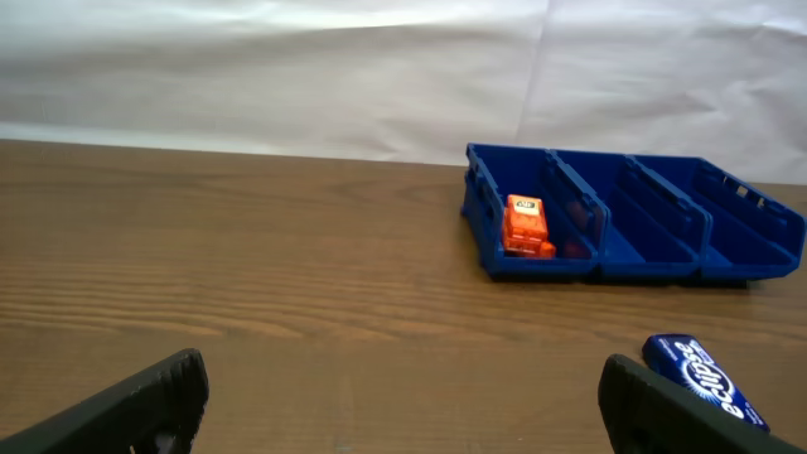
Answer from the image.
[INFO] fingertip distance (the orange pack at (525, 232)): 0.332 meters.
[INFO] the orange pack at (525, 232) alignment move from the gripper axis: 0.109 meters right, 0.109 meters down.
